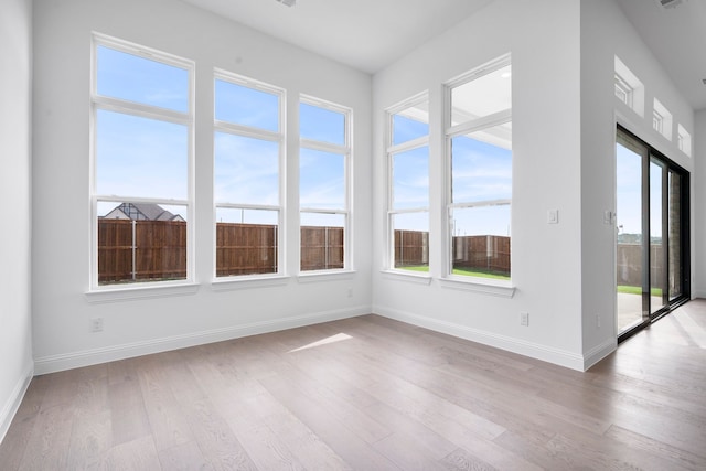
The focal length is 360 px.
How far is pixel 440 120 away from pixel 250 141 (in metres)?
2.14

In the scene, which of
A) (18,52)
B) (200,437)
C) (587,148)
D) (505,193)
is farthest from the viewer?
(505,193)

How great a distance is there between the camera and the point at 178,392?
2.50 m

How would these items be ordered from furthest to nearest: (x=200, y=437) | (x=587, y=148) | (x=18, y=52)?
(x=587, y=148), (x=18, y=52), (x=200, y=437)

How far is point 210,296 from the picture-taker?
3619 millimetres

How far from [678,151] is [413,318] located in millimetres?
4802

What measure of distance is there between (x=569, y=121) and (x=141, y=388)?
152 inches

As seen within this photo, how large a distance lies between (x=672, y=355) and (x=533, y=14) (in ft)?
10.7

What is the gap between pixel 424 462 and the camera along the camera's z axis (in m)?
1.71

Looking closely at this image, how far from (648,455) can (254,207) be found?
12.0 ft

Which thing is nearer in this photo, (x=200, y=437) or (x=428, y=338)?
(x=200, y=437)

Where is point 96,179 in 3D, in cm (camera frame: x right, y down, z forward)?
(-224, -49, 312)

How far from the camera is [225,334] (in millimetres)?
3697

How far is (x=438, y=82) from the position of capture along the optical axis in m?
4.01

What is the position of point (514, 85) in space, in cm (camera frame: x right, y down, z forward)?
(149, -139, 329)

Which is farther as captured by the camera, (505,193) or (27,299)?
(505,193)

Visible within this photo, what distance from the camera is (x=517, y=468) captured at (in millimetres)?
1657

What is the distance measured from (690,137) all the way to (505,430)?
6.70m

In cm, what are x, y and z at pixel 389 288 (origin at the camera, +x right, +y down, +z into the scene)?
(49, 70, 468)

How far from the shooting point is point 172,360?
10.2ft

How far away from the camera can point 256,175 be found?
4008mm

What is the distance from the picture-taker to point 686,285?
583 cm

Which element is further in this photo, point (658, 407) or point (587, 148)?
point (587, 148)
